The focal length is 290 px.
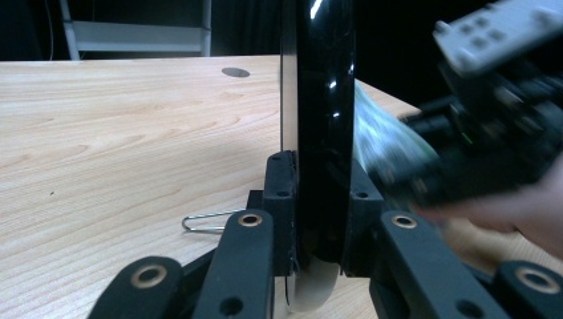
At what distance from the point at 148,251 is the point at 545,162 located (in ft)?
0.771

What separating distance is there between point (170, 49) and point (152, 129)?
1665 mm

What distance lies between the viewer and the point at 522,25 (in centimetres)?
12.6

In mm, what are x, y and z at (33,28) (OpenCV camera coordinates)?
(-1019, -540, 1181)

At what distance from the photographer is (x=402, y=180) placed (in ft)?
0.596

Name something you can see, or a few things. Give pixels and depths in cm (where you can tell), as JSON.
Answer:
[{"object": "tray", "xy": [318, 133], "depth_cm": 6.8}, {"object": "thin wire clip", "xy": [209, 222]}]

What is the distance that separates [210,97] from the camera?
40.0cm

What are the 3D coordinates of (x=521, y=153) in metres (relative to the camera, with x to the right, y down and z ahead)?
(0.124, -0.003, 0.147)

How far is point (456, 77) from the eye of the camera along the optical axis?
14.7 cm

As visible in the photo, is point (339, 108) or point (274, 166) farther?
point (274, 166)

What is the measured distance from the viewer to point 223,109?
37.8 cm

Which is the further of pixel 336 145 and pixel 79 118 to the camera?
pixel 79 118

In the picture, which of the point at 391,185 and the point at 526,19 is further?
the point at 391,185

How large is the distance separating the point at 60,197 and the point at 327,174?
0.735 feet

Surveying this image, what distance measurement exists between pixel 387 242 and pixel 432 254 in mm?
10

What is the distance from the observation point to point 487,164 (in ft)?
0.505

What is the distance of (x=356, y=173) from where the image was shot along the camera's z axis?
0.305 ft

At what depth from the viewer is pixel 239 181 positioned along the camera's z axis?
0.265 metres
